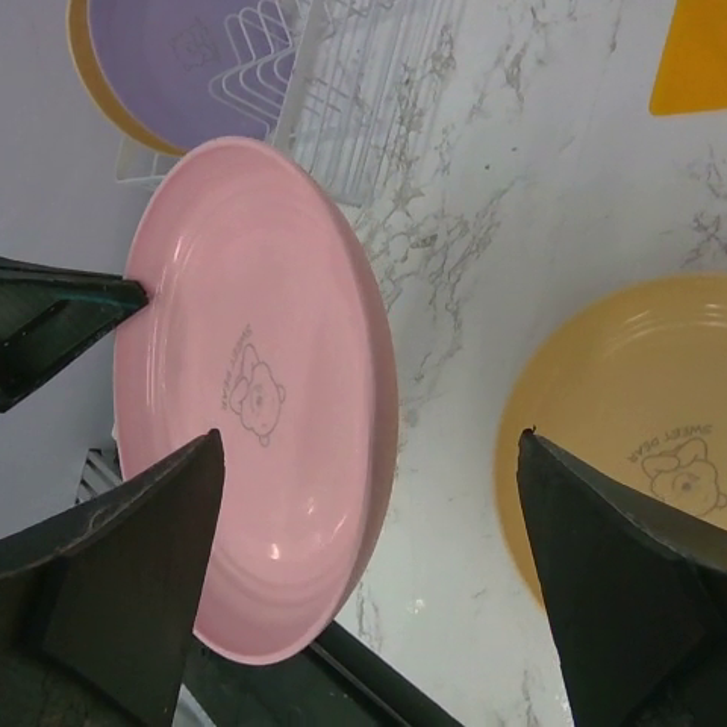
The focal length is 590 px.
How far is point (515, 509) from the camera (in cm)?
33.6
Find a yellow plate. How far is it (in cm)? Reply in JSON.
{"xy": [711, 390], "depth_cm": 29.1}
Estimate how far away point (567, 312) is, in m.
0.361
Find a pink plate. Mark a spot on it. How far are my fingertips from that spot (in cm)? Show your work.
Where the fingertips would meet: at (369, 447), depth ≈ 14.9 cm
Pink plate: at (261, 344), depth ≈ 24.2 cm
Ahead = object depth - fingertip depth = 24.2 - 14.9 = 9.3 cm
Right of the fingertips ≈ -4.5 cm
Down from the fingertips ≈ -2.9 cm
Straight-line distance = √(ahead² + right² + down²) = √(9.3² + (-4.5)² + (-2.9)²) = 10.7 cm
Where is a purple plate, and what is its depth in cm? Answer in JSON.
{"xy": [159, 49], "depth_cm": 52.7}
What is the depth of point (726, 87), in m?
0.317
